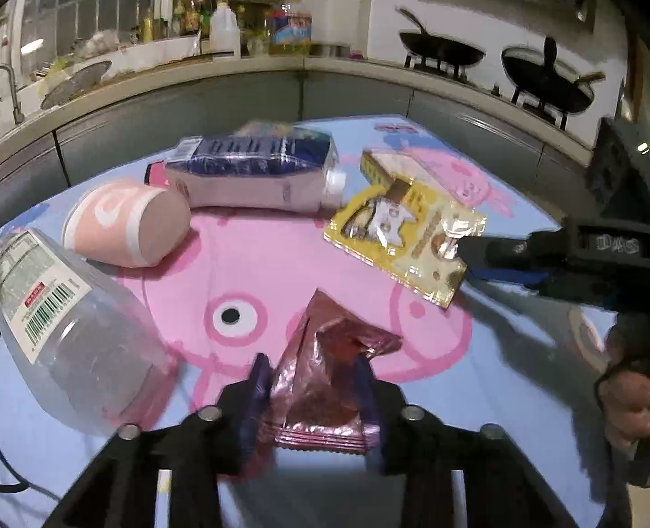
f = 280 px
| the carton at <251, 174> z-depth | 0.177 metres. |
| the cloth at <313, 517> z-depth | 0.076 metres. |
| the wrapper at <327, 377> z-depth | 0.110 metres. |
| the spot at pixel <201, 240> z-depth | 0.182 metres. |
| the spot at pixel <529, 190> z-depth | 0.555 metres. |
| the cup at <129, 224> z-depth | 0.130 metres. |
